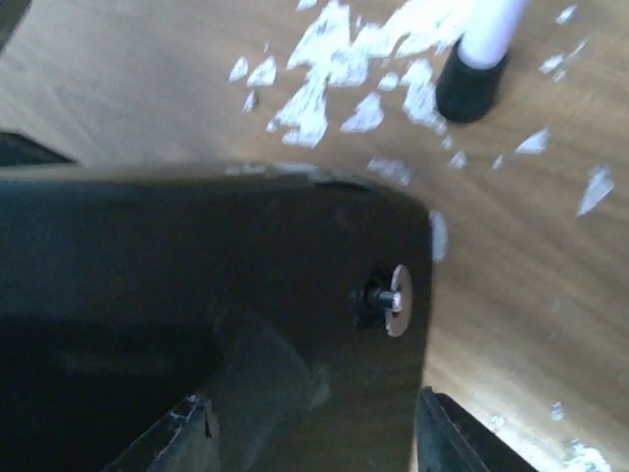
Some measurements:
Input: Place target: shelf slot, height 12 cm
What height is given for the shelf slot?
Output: The height given for the shelf slot is 12 cm.
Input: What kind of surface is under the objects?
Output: A brown wooden surface
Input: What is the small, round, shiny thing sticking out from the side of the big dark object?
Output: It is a small metal knob or pin with a round, flat end.
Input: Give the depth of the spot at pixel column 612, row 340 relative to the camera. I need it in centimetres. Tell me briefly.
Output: 13.7 centimetres from the camera.
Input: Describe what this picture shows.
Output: A large black object with a small metal piece on its side is seen close up between dark gripper fingers, with a pale stick-like object with a black end and scattered whitish patches behind it.
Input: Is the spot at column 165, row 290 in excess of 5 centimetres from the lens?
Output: yes
